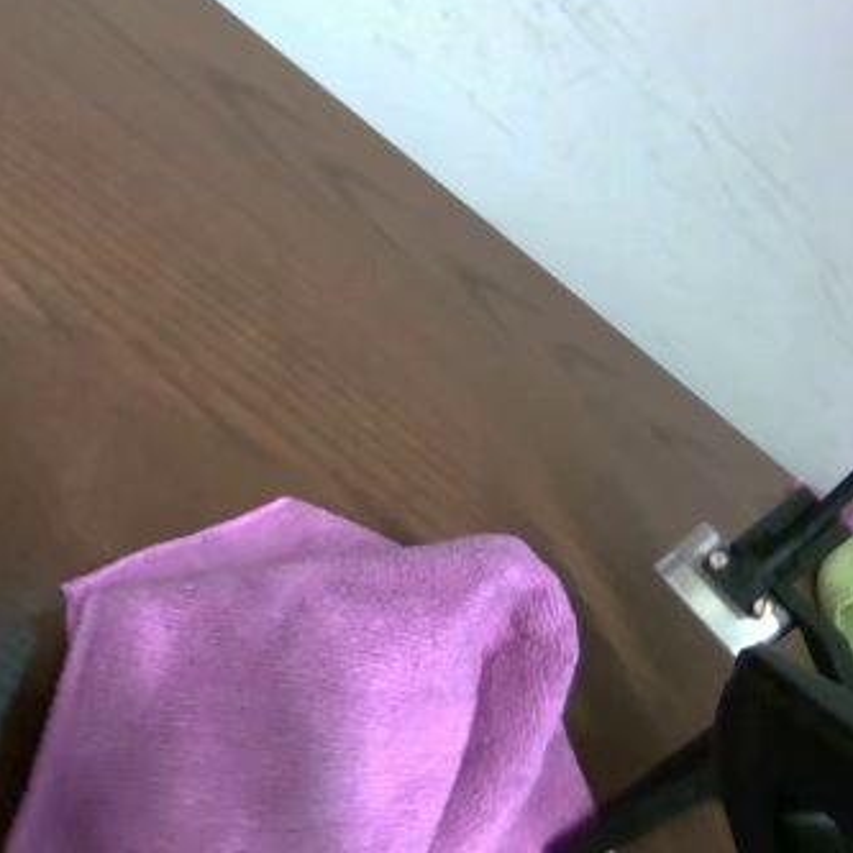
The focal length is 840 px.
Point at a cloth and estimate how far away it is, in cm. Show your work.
Pixel: (318, 672)
Edge pixels: (61, 677), (568, 673)
Size in pixels = sqrt((568 - 61)^2 + (677 - 673)^2) = 507 px
True size ≈ 14.2 cm
Distance = focal length * true size / size in pixels = 840 * 14.2 / 507 = 23.5 cm
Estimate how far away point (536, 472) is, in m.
0.46
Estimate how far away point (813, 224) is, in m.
0.63
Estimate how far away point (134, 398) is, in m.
0.30
